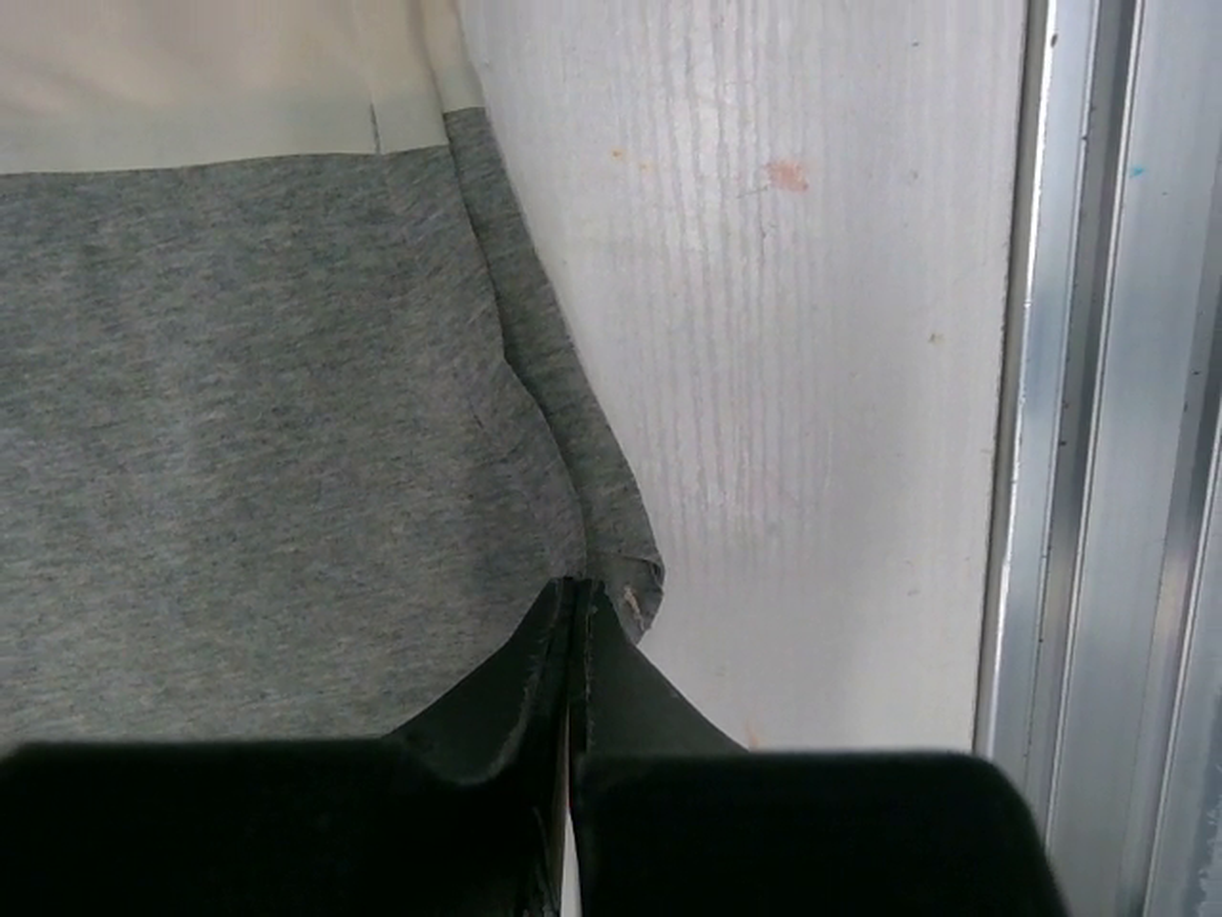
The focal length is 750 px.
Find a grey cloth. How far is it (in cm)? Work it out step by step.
Pixel: (625, 558)
Edges: (454, 113), (648, 623)
Span in the image = sqrt((648 - 454)^2 + (623 - 113)^2) = 546 px
True span: about 11.1 cm
Distance = focal length * true span / span in the image = 750 * 11.1 / 546 = 15.2 cm
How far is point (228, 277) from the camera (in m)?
0.14
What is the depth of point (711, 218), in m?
0.15
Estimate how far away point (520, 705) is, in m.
0.08
